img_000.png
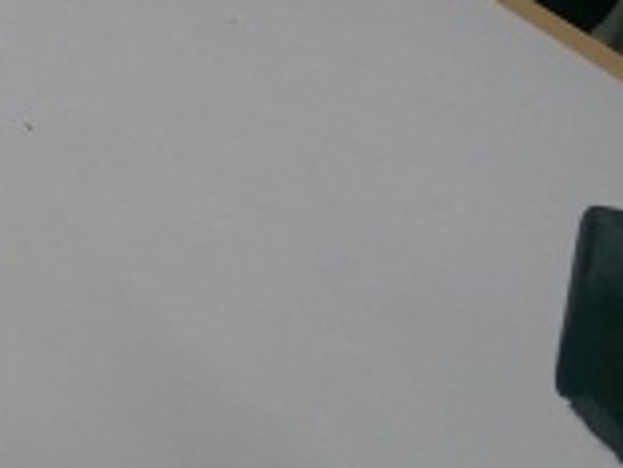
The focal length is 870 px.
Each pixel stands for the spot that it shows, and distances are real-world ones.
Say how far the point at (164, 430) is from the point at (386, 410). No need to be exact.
2 inches
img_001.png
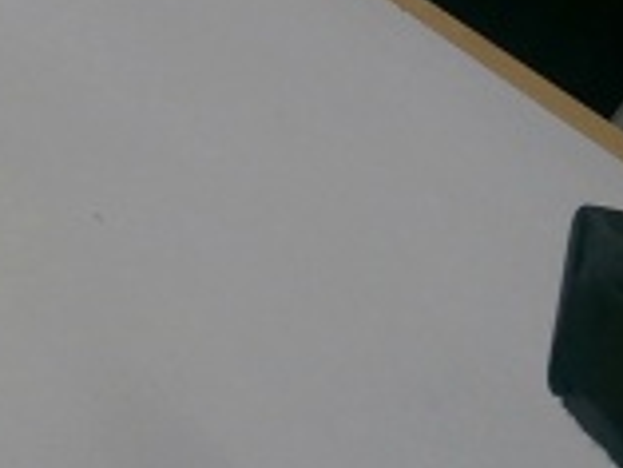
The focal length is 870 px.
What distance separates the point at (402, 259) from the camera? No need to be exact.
12 inches
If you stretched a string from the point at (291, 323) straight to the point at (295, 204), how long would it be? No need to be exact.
2 inches
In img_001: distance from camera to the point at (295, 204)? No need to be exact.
12 inches
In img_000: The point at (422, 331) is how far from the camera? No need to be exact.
9 inches
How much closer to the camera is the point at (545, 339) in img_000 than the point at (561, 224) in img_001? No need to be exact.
5 inches
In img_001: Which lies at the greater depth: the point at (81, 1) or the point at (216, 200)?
The point at (81, 1)
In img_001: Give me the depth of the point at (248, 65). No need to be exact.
15 inches
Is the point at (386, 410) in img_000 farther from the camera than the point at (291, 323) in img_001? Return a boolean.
False
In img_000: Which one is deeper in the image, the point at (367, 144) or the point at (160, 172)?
The point at (367, 144)
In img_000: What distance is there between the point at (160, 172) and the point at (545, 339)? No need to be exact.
5 inches
